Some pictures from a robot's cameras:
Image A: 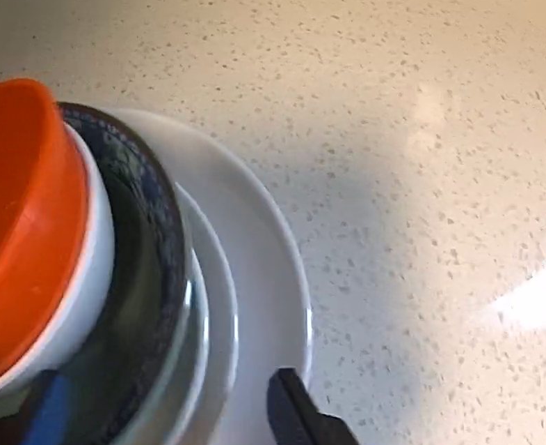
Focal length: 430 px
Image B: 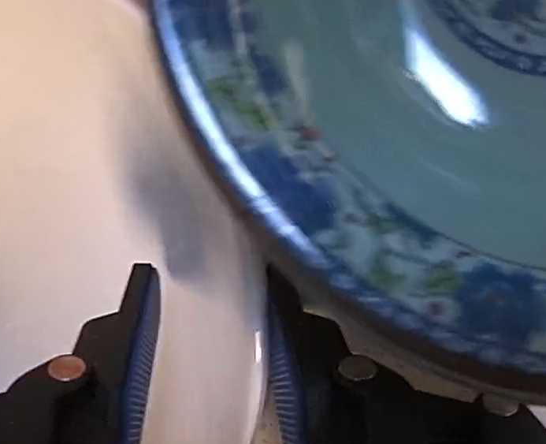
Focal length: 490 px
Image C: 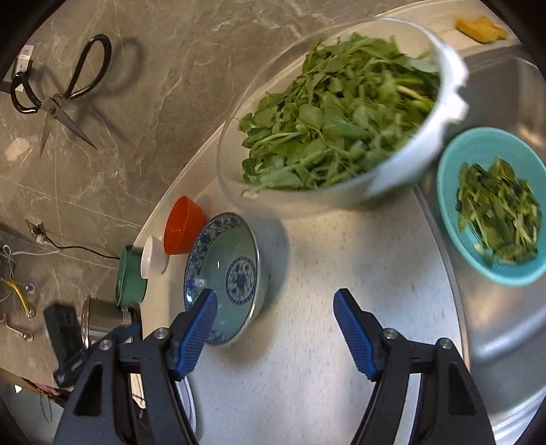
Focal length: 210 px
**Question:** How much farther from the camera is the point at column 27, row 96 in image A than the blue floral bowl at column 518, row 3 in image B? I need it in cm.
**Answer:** 2.5 centimeters.

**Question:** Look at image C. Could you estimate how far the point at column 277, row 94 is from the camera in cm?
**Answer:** About 23.5 centimeters.

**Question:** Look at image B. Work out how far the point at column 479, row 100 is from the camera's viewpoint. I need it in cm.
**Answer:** About 9.7 centimeters.

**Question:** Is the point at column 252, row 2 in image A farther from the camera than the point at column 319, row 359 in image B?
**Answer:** Yes.

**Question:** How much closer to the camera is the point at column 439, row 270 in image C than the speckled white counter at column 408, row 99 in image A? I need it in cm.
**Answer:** 10.2 centimeters.

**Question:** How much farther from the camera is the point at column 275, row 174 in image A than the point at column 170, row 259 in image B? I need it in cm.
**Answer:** 7.2 centimeters.

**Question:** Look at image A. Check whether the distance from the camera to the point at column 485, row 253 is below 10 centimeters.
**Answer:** No.

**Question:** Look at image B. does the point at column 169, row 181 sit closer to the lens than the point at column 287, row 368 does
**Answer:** No.

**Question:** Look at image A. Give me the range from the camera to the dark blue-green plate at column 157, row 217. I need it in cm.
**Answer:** About 12.5 centimeters.

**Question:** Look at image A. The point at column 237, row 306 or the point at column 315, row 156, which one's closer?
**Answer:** The point at column 237, row 306.

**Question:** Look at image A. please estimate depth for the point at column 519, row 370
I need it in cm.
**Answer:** About 16.8 centimeters.

